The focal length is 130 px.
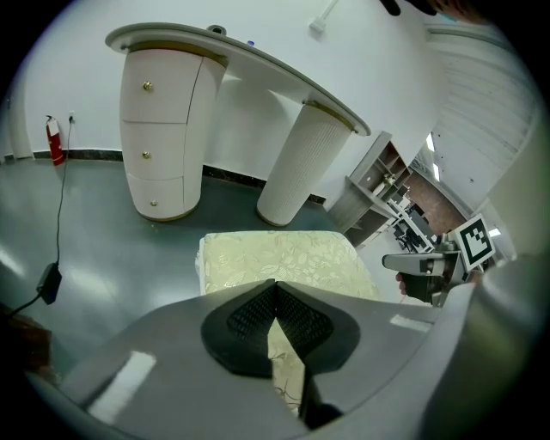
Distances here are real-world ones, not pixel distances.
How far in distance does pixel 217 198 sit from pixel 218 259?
80.1cm

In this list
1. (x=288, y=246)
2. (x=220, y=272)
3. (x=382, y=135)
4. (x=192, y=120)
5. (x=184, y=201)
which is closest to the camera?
(x=220, y=272)

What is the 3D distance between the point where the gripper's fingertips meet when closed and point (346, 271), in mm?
180

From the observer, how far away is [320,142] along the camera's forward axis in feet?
1.759

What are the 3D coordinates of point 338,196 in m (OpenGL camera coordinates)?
(0.731, 0.264, -1.417)

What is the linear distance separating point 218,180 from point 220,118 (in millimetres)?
477

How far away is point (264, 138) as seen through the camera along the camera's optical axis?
0.874 m

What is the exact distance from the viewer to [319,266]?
20.5 centimetres

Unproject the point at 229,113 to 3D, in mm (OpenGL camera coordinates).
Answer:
(-301, 696, -693)

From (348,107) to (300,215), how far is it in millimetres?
883

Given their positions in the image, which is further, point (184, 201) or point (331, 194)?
point (331, 194)

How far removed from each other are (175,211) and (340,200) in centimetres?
150.5

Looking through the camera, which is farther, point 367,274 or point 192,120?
point 192,120

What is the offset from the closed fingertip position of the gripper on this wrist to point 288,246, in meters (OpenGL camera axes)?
(0.013, 0.008, -0.103)

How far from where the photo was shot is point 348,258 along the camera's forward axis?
255mm

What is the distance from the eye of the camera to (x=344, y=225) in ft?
4.259

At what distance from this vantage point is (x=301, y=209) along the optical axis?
1.238m

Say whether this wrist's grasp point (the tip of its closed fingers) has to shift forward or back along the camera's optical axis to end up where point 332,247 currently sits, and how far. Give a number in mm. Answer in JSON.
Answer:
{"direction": "forward", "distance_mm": 148}

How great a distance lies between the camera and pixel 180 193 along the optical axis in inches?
20.94

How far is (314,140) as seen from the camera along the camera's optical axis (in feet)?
1.762

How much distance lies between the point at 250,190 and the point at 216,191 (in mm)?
300

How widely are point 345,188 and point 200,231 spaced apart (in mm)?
1433

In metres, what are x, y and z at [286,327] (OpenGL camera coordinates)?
(0.009, -0.091, -0.090)

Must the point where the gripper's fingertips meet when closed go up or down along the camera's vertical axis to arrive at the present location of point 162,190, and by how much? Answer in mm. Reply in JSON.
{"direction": "up", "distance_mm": 176}

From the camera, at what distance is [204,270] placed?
14.3cm

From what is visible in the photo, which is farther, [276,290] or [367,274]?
[367,274]

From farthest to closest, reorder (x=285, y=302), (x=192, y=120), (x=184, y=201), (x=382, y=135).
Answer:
1. (x=382, y=135)
2. (x=184, y=201)
3. (x=192, y=120)
4. (x=285, y=302)
